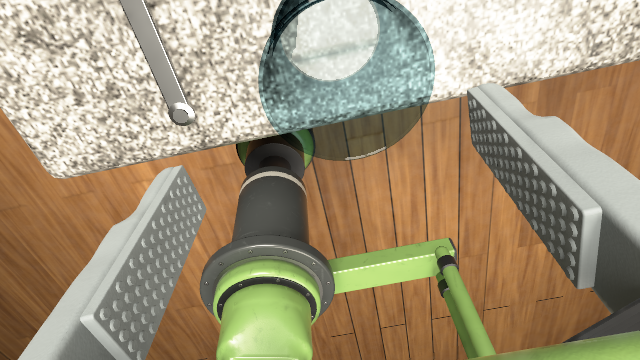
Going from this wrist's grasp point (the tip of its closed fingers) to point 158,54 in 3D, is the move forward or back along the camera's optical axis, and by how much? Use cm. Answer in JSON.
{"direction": "forward", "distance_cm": 18.8}

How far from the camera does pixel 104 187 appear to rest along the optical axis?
59.35 inches

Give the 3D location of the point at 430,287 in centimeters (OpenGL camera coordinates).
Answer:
(55.4, -53.9, -197.4)

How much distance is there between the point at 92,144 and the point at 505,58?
0.40m

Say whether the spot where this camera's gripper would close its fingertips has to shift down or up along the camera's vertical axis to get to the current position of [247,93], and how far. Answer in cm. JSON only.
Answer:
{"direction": "up", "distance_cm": 7.1}

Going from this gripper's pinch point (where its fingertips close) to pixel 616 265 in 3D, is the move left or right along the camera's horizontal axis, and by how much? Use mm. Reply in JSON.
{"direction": "right", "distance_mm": 53}

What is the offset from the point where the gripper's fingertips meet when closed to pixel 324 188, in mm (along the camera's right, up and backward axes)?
(16, -43, -1432)

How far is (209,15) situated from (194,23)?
0.01 m

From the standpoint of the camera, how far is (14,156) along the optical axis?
1.41 meters

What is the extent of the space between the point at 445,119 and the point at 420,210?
427 millimetres

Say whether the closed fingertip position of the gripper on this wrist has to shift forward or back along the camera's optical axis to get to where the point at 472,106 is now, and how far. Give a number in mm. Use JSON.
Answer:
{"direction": "back", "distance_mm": 18}

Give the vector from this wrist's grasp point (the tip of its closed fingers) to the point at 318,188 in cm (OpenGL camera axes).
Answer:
(-0.8, -4.3, -143.0)

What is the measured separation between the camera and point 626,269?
0.07 meters

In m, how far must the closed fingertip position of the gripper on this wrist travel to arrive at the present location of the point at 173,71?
0.25

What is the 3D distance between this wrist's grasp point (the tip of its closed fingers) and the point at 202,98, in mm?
254

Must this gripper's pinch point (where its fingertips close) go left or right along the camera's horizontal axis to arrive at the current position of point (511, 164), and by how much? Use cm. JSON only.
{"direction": "right", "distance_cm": 4.9}

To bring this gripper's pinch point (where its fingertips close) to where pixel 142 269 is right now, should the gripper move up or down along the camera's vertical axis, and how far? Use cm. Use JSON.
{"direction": "down", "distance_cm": 3.4}

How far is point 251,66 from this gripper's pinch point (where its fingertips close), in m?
0.23

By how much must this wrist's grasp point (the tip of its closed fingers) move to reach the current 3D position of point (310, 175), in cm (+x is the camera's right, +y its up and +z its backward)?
(-3.9, 0.8, -139.1)

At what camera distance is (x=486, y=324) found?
2.19m
